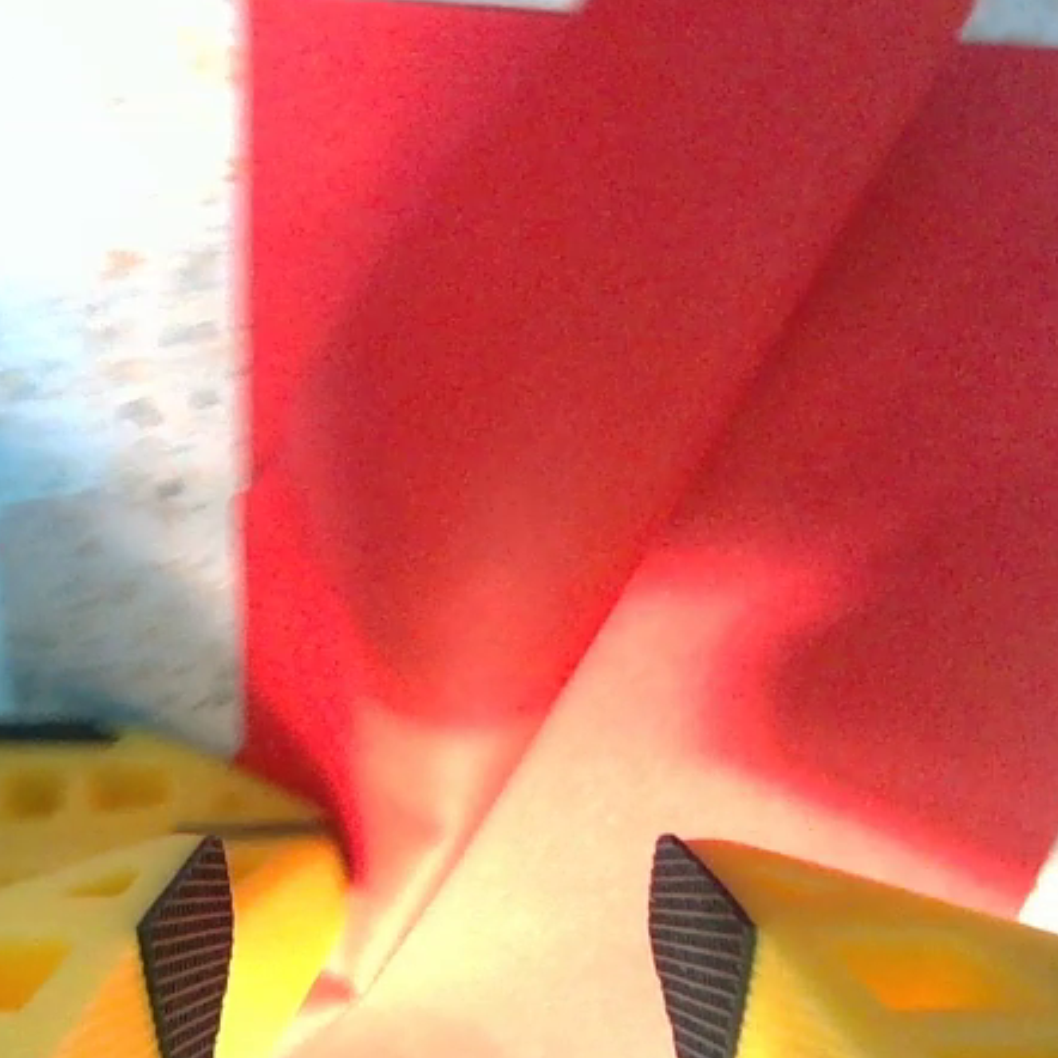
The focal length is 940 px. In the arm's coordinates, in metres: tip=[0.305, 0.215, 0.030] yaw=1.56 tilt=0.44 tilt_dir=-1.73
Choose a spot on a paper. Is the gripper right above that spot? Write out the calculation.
Paper: pixel (618, 309)
Where the gripper would land: (516, 765)
Offset right in the image ~ 0.008 m
Offset up in the image ~ 0.053 m
Image right, in the arm's axes = (cos(yaw), sin(yaw)) = (cos(1.56), sin(1.56)) = (0.011, 1.000)
Image up, in the arm's axes = (-sin(yaw), cos(yaw)) = (-1.000, 0.011)
Move = offset right * image right + offset up * image up = 0.008 * (0.011, 1.000) + 0.053 * (-1.000, 0.011) = (-0.053, 0.009) m
New position = tip + move = (0.305, 0.215) + (-0.053, 0.009) = (0.252, 0.224) m
Distance to move = sqrt((-0.053)**2 + 0.009**2) = 0.054 m
Lined up (within 0.02 m)? 0.054 >= 0.02, so no
